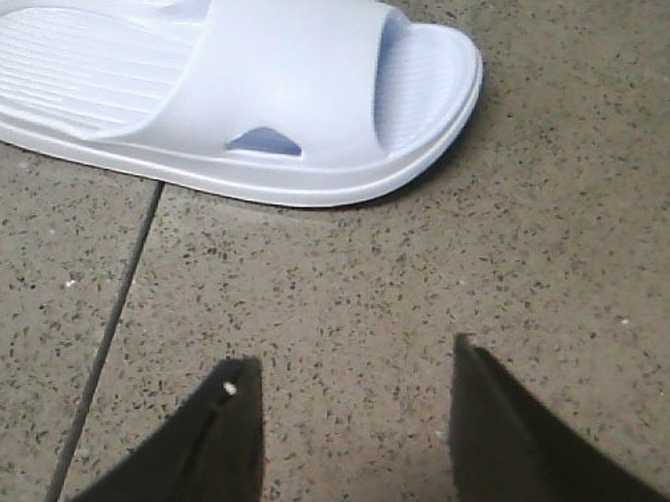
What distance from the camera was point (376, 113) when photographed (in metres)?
0.277

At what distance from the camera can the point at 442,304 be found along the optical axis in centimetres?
26.6

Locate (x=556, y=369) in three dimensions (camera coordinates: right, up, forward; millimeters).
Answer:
(84, -45, 252)

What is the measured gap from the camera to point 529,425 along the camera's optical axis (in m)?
0.086

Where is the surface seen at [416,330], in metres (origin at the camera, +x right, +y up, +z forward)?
(0.032, -0.031, 0.260)

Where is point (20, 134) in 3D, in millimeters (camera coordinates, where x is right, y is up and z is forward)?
(-138, 51, 289)

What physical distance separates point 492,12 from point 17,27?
0.785 ft

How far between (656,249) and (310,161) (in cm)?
15.1

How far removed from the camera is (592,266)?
0.275 m

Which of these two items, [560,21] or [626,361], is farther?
[560,21]

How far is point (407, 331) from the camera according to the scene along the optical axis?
0.260m

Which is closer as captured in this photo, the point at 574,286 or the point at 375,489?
the point at 375,489

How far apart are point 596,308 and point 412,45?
0.144m

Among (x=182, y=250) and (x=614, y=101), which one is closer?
(x=182, y=250)

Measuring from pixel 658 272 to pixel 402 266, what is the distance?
4.19 inches

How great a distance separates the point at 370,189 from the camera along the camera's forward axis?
0.277 m

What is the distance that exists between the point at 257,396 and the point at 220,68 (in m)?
0.179

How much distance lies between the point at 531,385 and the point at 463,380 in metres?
0.160

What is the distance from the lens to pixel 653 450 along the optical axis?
0.238 m

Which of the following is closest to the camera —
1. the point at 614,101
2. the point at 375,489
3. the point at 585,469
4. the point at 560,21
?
the point at 585,469

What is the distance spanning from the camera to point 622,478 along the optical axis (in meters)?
0.075

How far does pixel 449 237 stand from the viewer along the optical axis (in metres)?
0.282

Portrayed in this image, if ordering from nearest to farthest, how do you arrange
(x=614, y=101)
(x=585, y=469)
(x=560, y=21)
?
(x=585, y=469) → (x=614, y=101) → (x=560, y=21)
